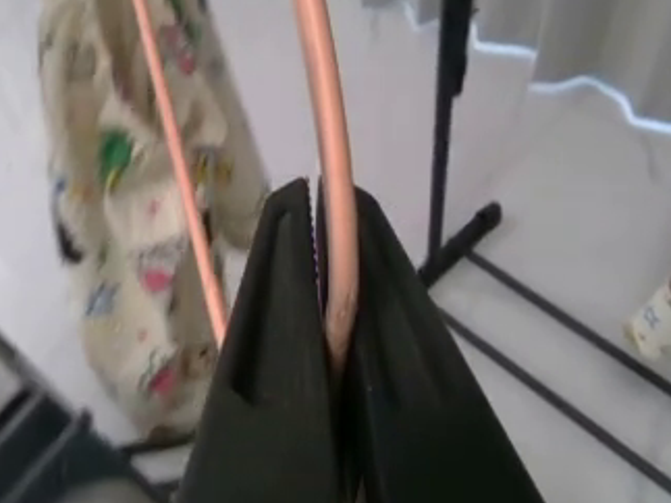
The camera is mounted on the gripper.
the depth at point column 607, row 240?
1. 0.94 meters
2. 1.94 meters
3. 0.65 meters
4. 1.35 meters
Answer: 4.
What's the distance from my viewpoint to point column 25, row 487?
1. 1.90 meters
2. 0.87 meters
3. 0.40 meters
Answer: 3.
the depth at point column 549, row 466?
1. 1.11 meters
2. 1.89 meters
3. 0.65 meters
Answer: 1.
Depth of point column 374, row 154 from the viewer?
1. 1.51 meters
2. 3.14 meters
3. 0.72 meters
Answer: 1.
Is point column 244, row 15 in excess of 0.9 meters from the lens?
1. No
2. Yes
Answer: 2.
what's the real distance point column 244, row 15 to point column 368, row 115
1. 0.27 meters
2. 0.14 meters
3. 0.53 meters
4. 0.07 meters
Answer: 3.
